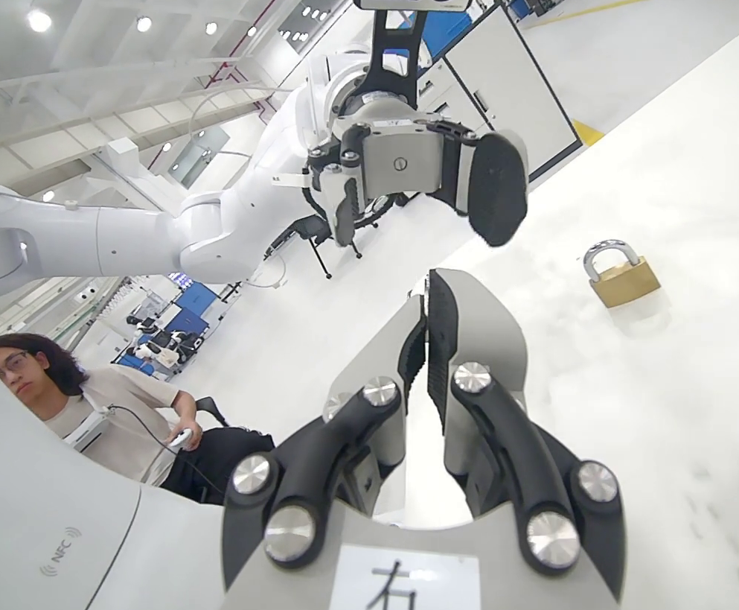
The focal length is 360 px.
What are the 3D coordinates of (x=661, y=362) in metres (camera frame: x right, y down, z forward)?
(0.196, 0.038, 0.220)

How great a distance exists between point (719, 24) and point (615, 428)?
260.3 centimetres

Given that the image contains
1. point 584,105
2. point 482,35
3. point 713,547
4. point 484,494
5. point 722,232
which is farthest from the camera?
point 584,105

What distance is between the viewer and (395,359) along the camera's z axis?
0.100 metres

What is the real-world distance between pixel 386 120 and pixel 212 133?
5729 millimetres

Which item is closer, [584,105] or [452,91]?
[452,91]

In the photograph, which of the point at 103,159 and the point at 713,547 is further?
the point at 103,159

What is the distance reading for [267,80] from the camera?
5.032m

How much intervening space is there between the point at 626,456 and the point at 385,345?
199mm

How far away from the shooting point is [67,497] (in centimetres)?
32.4

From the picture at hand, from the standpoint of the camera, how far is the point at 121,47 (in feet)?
12.637

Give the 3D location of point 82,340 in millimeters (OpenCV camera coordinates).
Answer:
(-3515, 417, 4538)

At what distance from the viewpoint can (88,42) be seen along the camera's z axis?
3478 mm

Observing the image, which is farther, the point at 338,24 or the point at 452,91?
the point at 338,24

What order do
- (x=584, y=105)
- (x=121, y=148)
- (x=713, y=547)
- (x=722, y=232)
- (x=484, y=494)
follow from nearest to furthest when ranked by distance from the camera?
1. (x=484, y=494)
2. (x=713, y=547)
3. (x=722, y=232)
4. (x=584, y=105)
5. (x=121, y=148)

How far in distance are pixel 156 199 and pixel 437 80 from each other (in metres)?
3.959

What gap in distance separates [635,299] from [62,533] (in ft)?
1.674

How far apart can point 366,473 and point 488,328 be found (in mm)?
47

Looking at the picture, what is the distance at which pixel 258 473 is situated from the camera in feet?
0.244

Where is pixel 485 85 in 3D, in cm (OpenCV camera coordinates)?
(54.6, -104.2, 158.6)

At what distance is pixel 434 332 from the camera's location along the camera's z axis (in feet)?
0.364

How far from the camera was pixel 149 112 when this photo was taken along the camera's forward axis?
4.665 m

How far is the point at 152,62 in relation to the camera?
4334mm
